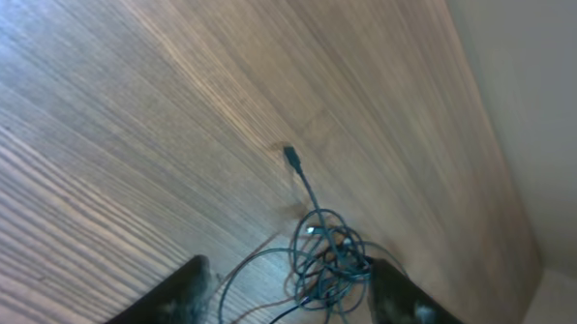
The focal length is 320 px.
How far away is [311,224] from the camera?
0.390m

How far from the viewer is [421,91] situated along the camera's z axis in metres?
0.472

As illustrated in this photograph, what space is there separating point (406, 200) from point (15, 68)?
47.9 centimetres

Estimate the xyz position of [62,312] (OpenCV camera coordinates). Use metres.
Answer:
(-0.186, 0.125, 0.260)

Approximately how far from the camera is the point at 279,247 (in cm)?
36.9

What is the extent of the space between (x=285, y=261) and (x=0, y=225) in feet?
0.863

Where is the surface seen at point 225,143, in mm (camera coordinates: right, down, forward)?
(-63, -18, 314)

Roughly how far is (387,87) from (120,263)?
37.6cm

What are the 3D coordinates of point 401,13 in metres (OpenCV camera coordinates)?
(0.154, -0.204, 0.424)

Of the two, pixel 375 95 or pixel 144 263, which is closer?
pixel 144 263

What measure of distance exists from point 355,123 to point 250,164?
15.7cm

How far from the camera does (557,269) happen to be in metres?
0.874

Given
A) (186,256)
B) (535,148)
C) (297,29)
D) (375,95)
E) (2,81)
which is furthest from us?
(535,148)

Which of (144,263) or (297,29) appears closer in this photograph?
(144,263)

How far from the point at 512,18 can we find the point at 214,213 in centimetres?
49.5

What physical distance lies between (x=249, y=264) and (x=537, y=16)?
50.6cm

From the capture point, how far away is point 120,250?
10.89 inches

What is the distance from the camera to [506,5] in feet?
1.430

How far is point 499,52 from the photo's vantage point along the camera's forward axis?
19.59 inches

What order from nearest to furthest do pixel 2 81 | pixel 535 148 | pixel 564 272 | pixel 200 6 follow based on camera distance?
1. pixel 2 81
2. pixel 200 6
3. pixel 535 148
4. pixel 564 272

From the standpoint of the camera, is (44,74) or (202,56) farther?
(202,56)

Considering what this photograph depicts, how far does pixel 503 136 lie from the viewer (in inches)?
24.40

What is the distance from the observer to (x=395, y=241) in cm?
48.8
